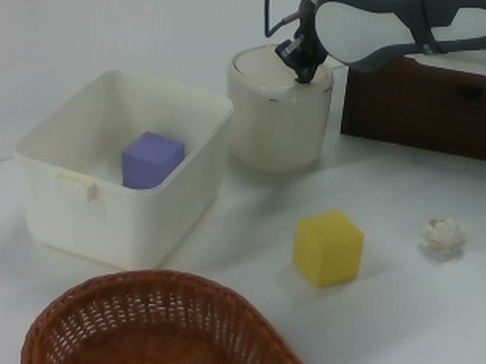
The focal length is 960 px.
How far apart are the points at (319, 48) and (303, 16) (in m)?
0.053
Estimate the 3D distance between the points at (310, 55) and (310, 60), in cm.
0.8
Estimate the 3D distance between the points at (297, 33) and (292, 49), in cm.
2.0
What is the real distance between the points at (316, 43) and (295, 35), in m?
0.029
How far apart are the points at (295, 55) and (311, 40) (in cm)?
3.0
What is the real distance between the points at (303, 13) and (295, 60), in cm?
6.8
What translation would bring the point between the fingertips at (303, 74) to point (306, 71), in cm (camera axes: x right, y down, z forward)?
0.4, -0.2, -2.5
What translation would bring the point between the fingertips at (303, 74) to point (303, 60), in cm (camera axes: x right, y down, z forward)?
0.0, -1.3, -5.5
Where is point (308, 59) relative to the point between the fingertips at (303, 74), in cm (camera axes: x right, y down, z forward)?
0.5, -1.4, -6.0
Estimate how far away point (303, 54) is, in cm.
122.1
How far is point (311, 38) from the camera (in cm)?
115.2
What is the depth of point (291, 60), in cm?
116.3
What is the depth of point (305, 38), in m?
1.150
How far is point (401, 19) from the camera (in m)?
0.882
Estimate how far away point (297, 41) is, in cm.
116.1
